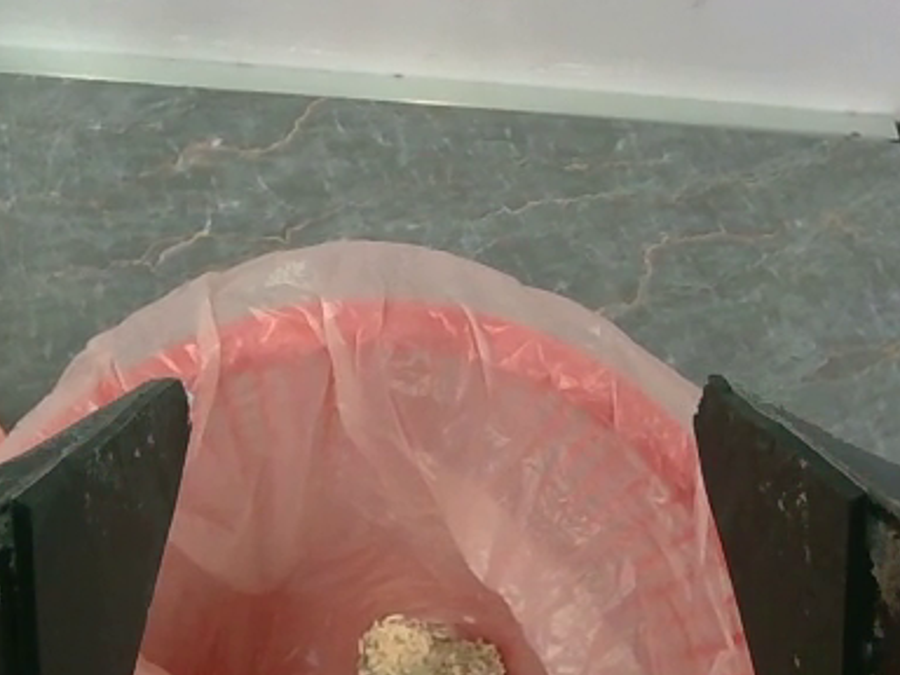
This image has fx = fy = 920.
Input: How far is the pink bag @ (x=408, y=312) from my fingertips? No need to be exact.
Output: About 14 cm straight-line.
